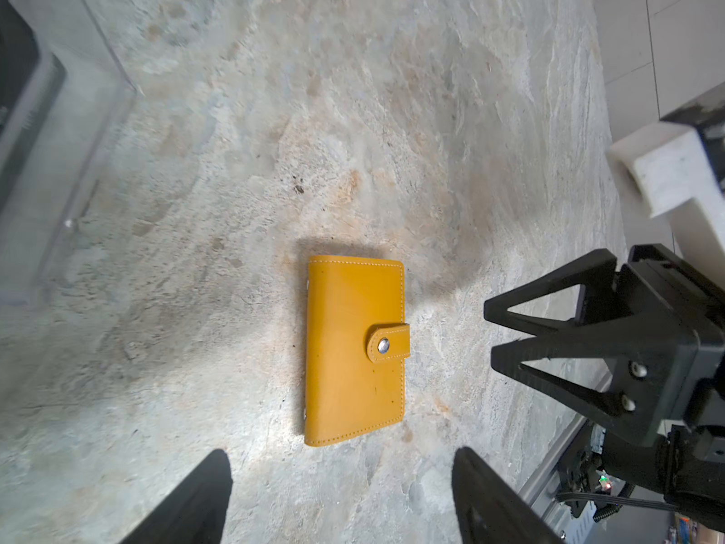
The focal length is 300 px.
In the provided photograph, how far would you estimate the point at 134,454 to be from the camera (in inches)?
5.13

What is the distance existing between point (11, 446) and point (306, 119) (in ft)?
0.684

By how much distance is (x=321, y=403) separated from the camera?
0.564 ft

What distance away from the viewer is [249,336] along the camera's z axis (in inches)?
6.56

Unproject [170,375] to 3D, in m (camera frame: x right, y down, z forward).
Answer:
(-0.096, 0.048, 0.142)

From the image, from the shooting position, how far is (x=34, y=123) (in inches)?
4.43

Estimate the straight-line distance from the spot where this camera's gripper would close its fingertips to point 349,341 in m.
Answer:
0.094

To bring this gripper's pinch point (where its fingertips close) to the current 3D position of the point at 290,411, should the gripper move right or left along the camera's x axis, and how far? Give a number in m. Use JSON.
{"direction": "left", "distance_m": 0.036}

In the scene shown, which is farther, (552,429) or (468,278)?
(552,429)

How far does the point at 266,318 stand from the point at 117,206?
88 millimetres

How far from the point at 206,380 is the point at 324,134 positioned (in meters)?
0.159

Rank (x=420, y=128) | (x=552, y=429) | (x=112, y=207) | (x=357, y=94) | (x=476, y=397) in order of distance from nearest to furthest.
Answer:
(x=112, y=207)
(x=357, y=94)
(x=420, y=128)
(x=476, y=397)
(x=552, y=429)

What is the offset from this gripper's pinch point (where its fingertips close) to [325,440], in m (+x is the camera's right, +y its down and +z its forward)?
(-0.014, 0.037, 0.081)

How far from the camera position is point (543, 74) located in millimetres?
409

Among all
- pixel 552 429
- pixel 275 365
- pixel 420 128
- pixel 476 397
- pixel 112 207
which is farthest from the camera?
pixel 552 429

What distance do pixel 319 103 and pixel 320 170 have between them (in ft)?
0.138

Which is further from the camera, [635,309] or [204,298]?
[635,309]

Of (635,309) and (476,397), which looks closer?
(635,309)

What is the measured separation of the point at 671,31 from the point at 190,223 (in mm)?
746

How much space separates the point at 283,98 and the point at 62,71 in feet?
0.343

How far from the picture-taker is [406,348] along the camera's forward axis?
0.210m

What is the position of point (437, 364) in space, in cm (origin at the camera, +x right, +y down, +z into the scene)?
(6.2, 7.4, 25.8)

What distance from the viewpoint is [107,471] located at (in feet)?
0.406

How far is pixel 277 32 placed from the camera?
19.1 centimetres

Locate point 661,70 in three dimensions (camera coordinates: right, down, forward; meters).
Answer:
(0.475, -0.298, 0.543)

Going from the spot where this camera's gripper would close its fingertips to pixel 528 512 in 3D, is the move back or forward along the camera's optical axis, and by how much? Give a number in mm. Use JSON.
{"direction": "back", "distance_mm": 24}

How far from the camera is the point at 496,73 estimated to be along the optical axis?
13.54 inches
